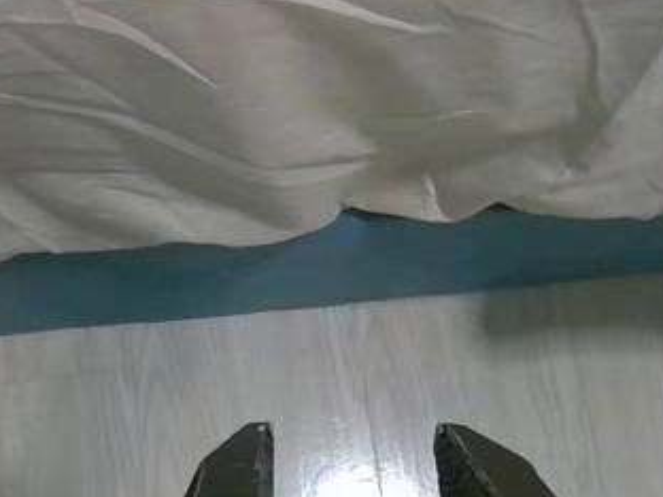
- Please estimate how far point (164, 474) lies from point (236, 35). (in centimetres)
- Roughly 42.0 cm.
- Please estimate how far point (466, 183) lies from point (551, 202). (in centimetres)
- Roughly 5.0 cm.
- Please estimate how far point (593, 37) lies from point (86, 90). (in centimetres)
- Roughly 21.1 cm.
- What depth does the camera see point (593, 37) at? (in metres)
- Roughly 0.375 m.
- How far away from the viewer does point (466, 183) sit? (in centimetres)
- Roughly 47.9 cm.
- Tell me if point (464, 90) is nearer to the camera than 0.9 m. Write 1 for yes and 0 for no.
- 1
